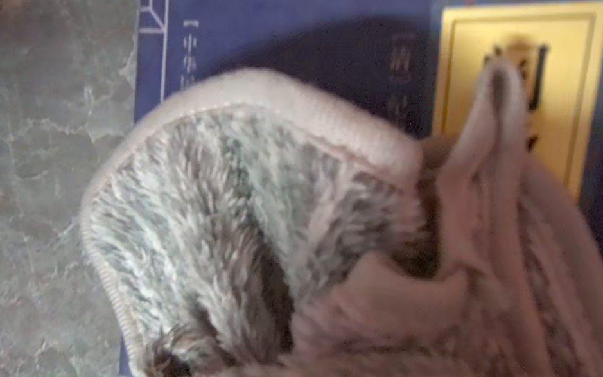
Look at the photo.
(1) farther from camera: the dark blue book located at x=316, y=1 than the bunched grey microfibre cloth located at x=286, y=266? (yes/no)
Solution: Yes
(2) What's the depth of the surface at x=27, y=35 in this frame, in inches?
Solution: 6.8 in
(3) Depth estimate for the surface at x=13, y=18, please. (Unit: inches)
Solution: 6.9 in
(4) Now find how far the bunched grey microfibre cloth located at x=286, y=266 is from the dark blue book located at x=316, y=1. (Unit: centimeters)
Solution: 6.5 cm
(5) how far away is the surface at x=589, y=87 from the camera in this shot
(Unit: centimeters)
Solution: 8.9 cm
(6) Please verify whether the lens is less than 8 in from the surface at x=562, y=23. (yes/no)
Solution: Yes
